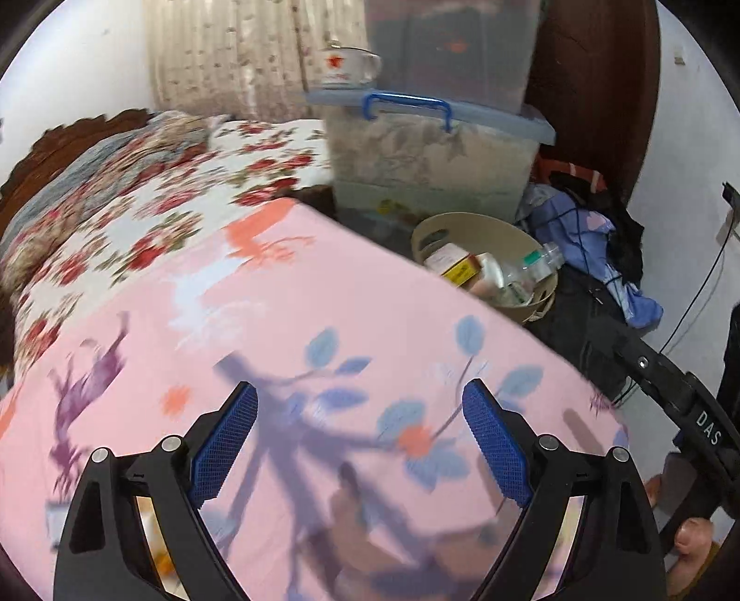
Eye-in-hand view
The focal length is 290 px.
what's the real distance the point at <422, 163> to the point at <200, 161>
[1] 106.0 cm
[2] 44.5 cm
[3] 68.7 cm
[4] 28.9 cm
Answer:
1
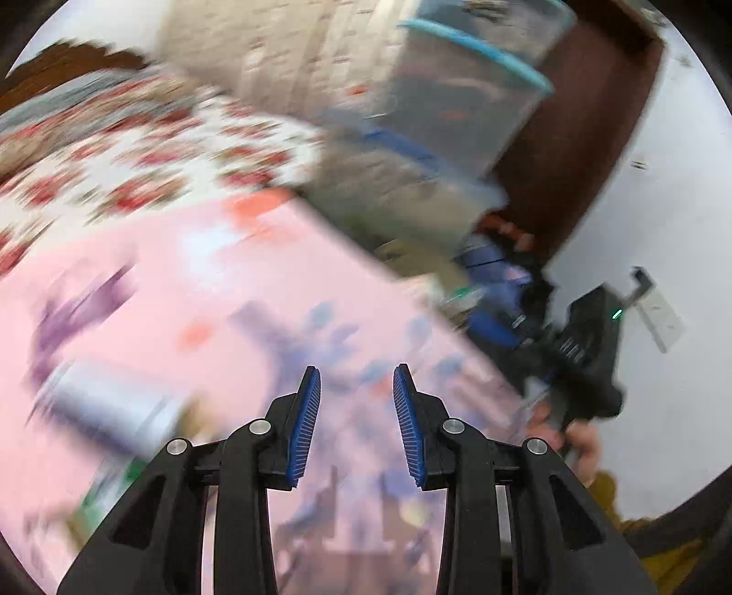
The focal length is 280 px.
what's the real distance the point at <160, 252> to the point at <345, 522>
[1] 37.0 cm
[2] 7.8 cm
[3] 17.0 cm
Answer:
1
